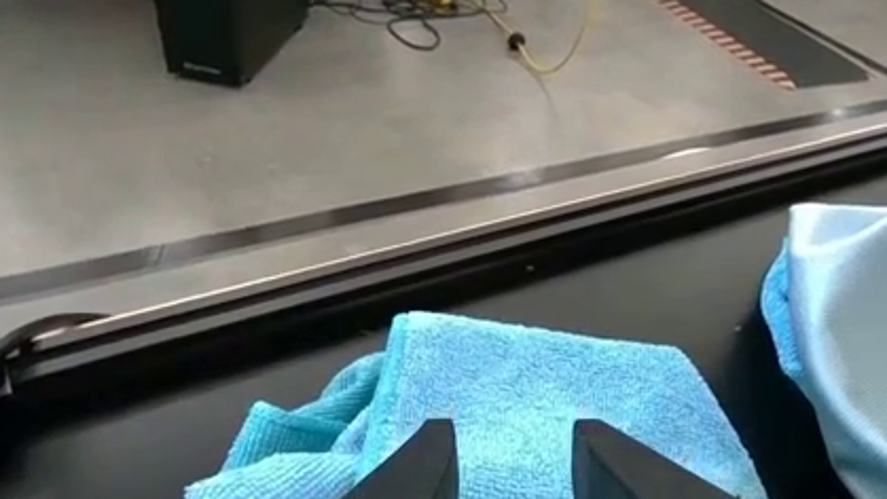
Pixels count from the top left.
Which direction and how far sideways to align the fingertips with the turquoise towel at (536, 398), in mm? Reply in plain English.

The off-center distance of the turquoise towel at (536, 398) from the gripper centerline is 17 mm to the right.

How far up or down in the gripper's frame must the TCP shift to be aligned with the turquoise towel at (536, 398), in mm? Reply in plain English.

The up/down offset of the turquoise towel at (536, 398) from the tool axis, in the gripper's frame, is 45 mm down.

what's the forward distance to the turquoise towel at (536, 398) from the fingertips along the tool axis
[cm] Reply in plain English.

The approach depth from the fingertips to the turquoise towel at (536, 398) is about 11.0 cm.

